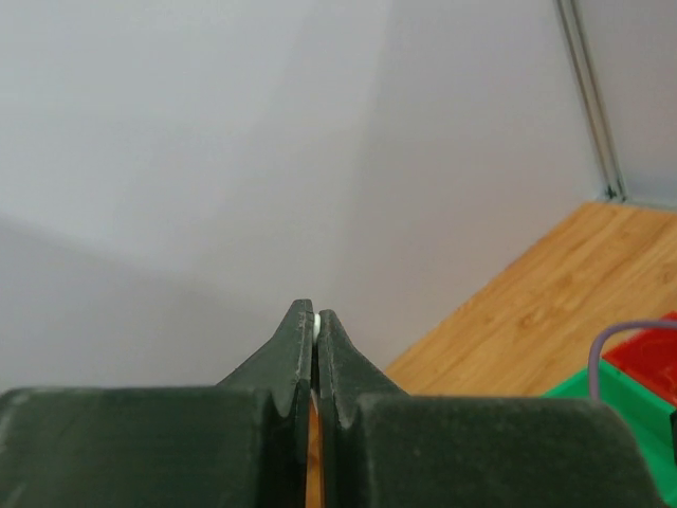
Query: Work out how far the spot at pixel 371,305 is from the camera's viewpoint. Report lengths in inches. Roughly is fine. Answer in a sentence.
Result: Measured from the camera, the spot at pixel 371,305 is 35 inches away.
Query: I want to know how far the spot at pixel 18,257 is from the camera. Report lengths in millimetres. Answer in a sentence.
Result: The spot at pixel 18,257 lies at roughly 623 millimetres from the camera.
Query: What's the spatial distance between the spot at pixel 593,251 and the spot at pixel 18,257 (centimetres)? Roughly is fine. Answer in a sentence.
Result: The straight-line distance between the spot at pixel 593,251 and the spot at pixel 18,257 is 100 centimetres.
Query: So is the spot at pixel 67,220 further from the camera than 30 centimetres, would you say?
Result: Yes
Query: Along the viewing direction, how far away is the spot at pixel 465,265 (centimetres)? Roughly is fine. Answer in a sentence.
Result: Measured from the camera, the spot at pixel 465,265 is 96 centimetres away.
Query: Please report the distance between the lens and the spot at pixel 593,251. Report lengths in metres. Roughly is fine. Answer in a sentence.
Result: The range from the camera to the spot at pixel 593,251 is 0.92 metres.
